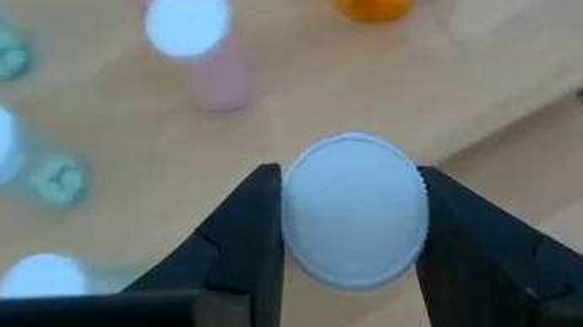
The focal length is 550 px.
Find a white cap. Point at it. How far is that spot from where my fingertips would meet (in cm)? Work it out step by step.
Where the fingertips would meet: pixel (352, 198), depth: about 11.0 cm
White cap: pixel (354, 191), depth: about 9.8 cm
Forward = object depth - fingertip depth = 9.8 - 11.0 = -1.2 cm
Right of the fingertips: about -0.1 cm
Down from the fingertips: about -0.3 cm
Distance = sqrt(forward^2 + right^2 + down^2) = sqrt((-1.2)^2 + (-0.1)^2 + (-0.3)^2) = 1.2 cm
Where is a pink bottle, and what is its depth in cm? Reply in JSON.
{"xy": [189, 16], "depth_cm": 17.7}
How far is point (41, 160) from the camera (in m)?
0.195
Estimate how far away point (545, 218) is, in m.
0.255
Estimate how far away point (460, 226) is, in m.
0.080
